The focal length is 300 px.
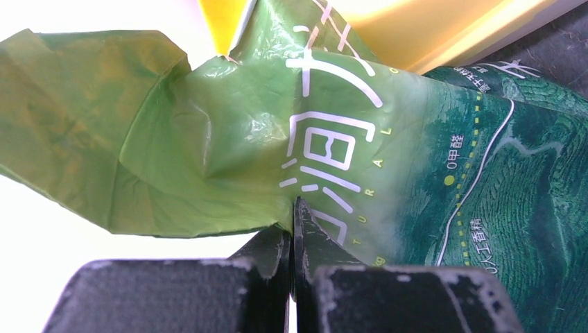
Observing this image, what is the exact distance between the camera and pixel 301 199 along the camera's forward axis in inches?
5.49

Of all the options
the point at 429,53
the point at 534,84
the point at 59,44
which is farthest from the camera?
the point at 429,53

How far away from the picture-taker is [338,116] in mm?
132

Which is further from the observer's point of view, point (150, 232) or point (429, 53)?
point (429, 53)

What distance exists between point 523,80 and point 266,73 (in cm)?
13.3

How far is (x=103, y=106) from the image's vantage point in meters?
0.136

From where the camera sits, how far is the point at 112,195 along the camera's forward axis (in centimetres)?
13.9

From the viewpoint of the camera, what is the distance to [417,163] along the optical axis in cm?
13.0

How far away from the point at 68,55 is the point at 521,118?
0.651 feet

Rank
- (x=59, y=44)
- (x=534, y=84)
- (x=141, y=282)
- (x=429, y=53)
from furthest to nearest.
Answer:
(x=429, y=53)
(x=534, y=84)
(x=59, y=44)
(x=141, y=282)

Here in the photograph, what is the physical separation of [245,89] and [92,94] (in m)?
0.068

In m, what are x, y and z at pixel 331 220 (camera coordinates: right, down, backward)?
(0.016, 0.025, -0.142)

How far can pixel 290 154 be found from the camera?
0.140 m

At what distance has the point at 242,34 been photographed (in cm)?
14.2

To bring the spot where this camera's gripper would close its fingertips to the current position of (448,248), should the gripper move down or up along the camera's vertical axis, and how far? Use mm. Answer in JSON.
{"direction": "down", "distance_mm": 20}

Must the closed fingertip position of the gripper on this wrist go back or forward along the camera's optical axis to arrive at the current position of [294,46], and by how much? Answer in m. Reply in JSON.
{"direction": "back", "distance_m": 0.018}

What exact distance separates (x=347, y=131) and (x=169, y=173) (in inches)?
3.44

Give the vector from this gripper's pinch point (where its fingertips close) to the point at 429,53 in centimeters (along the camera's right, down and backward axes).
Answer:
(8.3, -9.0, -3.6)

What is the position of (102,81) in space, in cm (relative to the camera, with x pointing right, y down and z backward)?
(-9.0, -3.9, -13.6)

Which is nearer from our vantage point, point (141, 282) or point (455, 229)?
point (141, 282)

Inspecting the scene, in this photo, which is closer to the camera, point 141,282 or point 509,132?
point 141,282

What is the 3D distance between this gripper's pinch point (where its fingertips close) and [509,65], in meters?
0.143

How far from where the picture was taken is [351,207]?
0.138m

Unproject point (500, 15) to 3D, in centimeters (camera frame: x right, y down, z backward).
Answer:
(10.0, -7.6, -14.8)

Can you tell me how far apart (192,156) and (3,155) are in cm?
6.9

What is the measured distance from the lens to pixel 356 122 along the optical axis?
131 millimetres

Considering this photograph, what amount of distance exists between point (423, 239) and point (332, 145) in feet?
0.207
